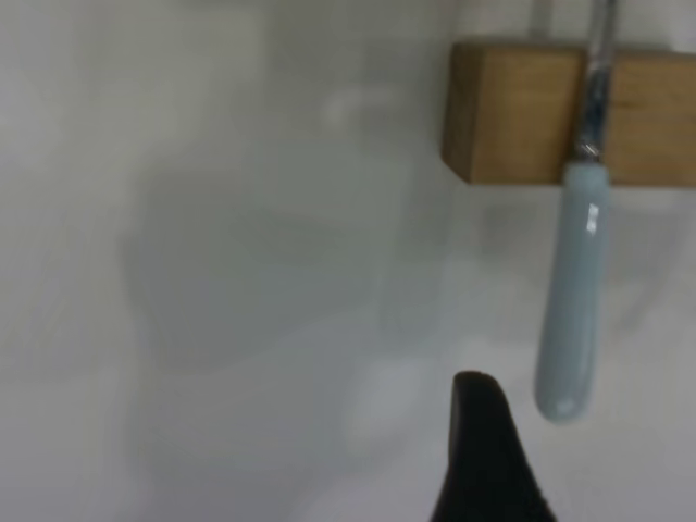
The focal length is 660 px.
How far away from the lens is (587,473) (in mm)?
223

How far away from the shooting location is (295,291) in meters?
0.193

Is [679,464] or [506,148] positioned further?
[679,464]

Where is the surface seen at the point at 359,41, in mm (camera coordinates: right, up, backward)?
(1, 59, -173)

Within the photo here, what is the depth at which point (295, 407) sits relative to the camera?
0.673ft

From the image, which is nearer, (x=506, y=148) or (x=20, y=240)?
(x=506, y=148)

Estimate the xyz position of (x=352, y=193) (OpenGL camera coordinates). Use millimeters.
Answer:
(-1, 21, -185)

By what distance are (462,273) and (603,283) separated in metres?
0.043

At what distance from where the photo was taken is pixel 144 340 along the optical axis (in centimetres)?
19.3

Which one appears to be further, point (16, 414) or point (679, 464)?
point (679, 464)

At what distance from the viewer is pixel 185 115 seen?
0.574ft

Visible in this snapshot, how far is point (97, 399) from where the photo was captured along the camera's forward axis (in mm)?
198

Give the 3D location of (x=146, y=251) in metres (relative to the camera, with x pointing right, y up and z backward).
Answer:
(-0.058, 0.005, -0.185)

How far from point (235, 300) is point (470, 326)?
0.071 metres

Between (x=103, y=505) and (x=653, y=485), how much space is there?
180mm

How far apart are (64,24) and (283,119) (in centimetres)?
5.7

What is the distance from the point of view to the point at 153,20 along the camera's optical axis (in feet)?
0.549

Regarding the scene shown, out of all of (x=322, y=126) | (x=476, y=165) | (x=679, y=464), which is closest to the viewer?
(x=476, y=165)

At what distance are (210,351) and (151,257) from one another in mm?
33

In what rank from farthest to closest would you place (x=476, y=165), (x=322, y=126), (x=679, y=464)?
(x=679, y=464) > (x=322, y=126) > (x=476, y=165)

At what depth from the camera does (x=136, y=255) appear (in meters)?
0.185

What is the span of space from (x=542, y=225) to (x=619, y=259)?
1.05 inches

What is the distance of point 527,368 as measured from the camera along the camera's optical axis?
20.8 centimetres
